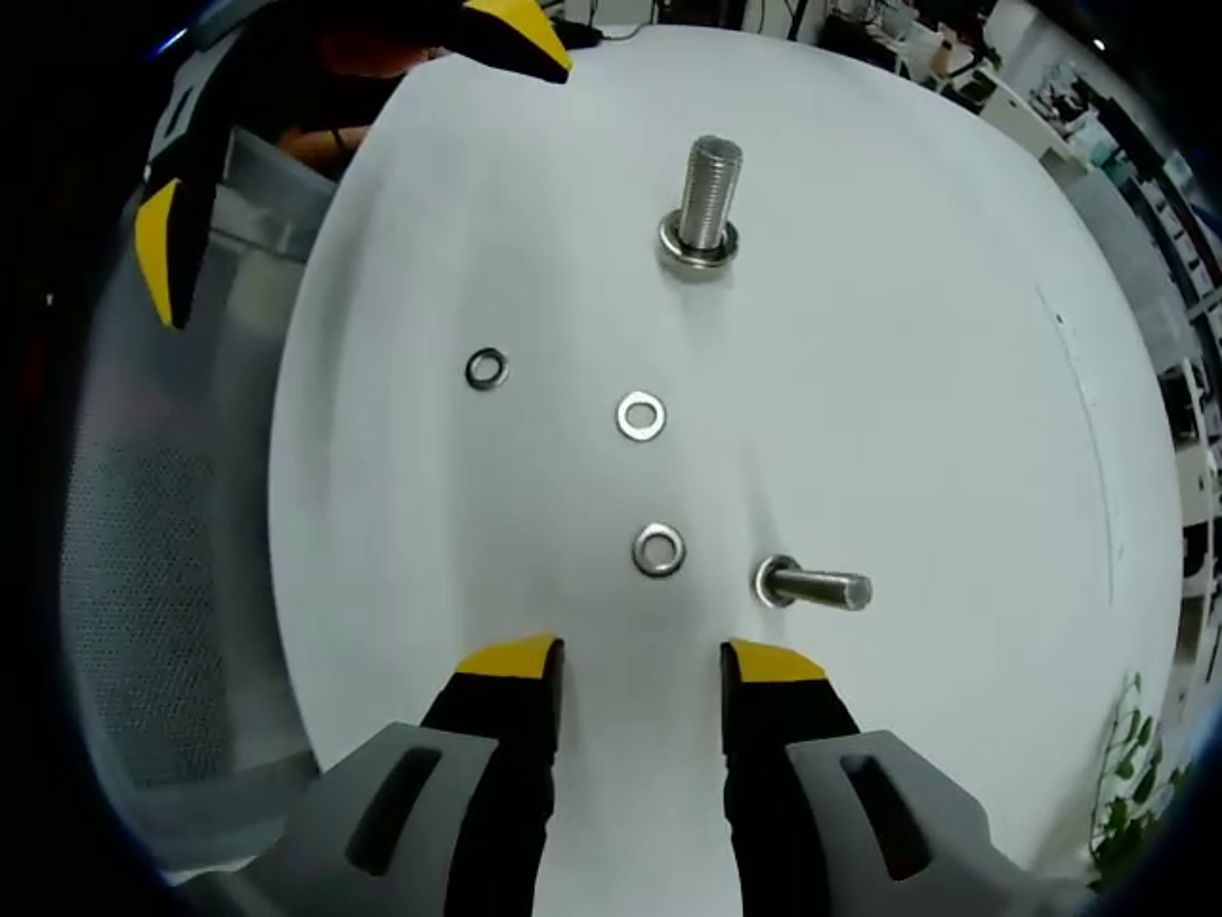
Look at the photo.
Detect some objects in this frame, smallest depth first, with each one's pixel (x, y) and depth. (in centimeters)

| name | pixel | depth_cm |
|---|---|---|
| metal bolt | [779, 579] | 13.1 |
| metal washer | [774, 562] | 14.0 |
| metal bolt | [699, 235] | 14.6 |
| metal washer | [673, 247] | 15.4 |

